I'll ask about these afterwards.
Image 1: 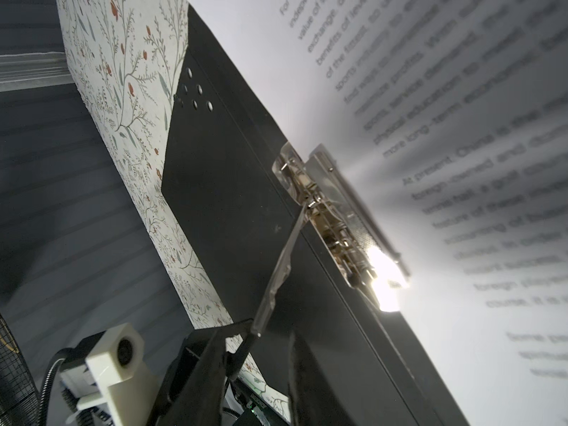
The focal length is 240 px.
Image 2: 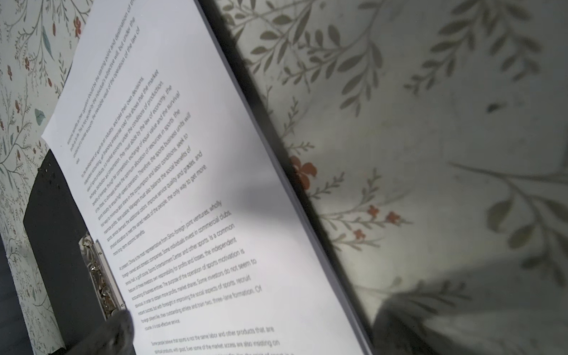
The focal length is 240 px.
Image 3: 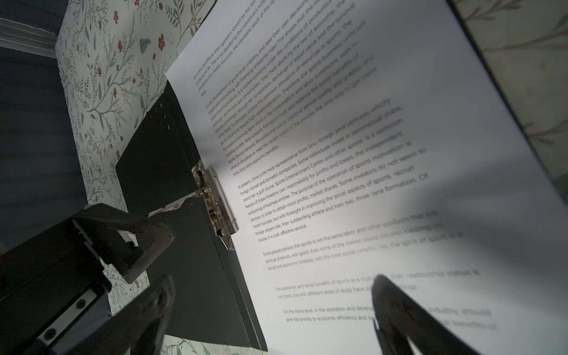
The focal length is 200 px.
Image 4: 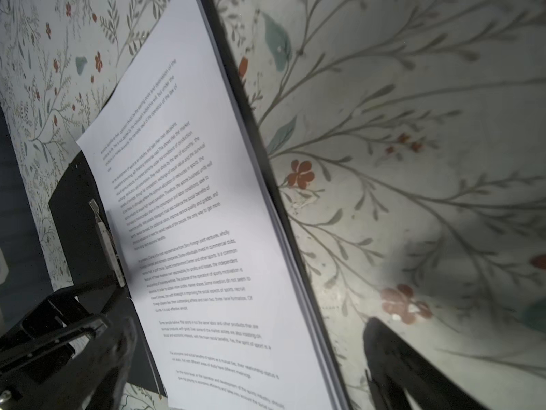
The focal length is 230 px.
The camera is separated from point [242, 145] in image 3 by 19.3cm.
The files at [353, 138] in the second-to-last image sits 13.4cm from the camera.
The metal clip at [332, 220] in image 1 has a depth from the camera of 13.3cm.
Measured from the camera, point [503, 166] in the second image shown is 7.6cm away.
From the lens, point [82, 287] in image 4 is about 24.5cm away.
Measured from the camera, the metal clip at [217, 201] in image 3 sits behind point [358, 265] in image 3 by 7.5cm.
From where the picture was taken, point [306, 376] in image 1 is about 7.2cm away.
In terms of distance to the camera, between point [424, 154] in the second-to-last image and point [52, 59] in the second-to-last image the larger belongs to point [52, 59] in the second-to-last image.
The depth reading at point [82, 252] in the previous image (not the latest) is 15.4cm.
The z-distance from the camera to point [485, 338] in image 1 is 11.0cm.
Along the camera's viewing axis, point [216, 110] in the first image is 16.5cm out.
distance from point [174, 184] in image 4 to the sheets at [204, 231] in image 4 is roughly 4.6cm
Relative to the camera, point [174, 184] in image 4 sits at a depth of 18.2cm.
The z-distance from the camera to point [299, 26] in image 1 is 10.6cm.
